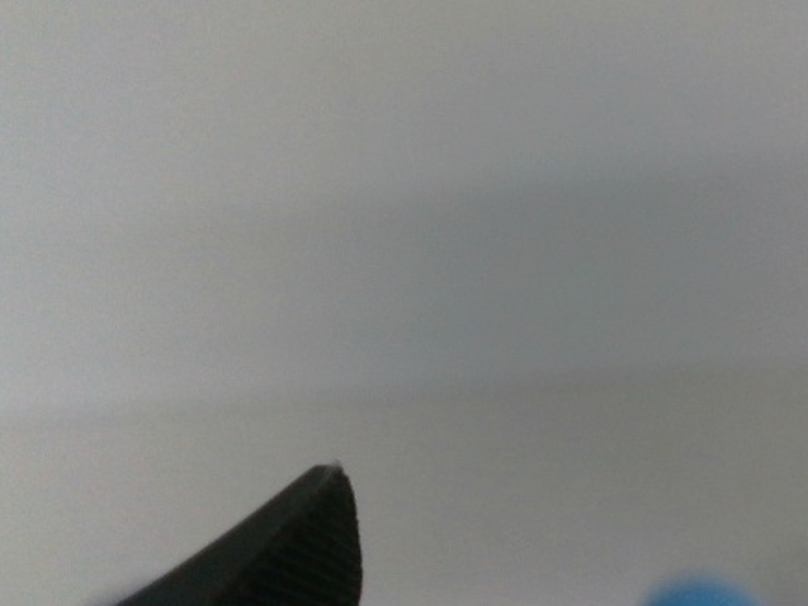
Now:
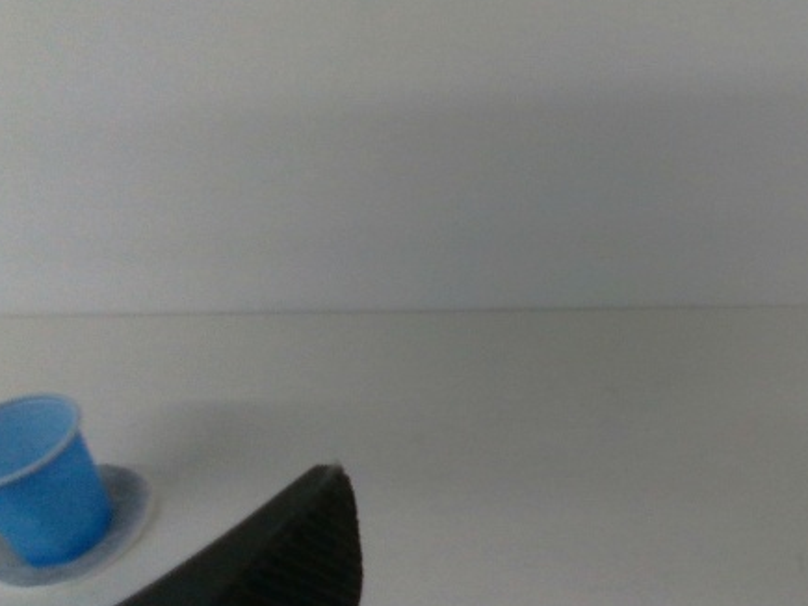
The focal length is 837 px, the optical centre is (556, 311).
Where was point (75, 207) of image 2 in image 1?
[81, 313]
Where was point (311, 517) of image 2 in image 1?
on the gripper
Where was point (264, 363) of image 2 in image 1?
[276, 452]
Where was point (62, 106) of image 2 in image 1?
[63, 224]
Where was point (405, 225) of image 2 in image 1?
[404, 312]
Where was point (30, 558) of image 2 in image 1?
out of view
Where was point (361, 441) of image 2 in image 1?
[376, 532]
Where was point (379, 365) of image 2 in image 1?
[388, 448]
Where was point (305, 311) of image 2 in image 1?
[311, 394]
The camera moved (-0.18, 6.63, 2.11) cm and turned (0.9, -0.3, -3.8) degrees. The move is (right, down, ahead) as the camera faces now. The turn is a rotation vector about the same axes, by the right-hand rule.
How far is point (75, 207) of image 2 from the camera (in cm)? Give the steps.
Match in image 1: (81, 313)
Lens distortion: small
Without the rotation = (81, 313) rotated by (-0.9, 0.3, 3.8) degrees = (87, 295)
Parallax in y = 295 - 207 = 88 px
Pixels from centre = 295 - 311 = -16 px
Depth = (focal length · move down - pixels from centre · move ahead) / parallax = (837 · 6.63 - (-16) · 2.11) / 88 = (5549.31 - (-33.76)) / 88 = 5583.07 / 88 = 63.4 cm
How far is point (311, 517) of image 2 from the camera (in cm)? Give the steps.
Match in image 1: it moves with the camera, so can't triangulate
Depth ≈ 10.1 cm
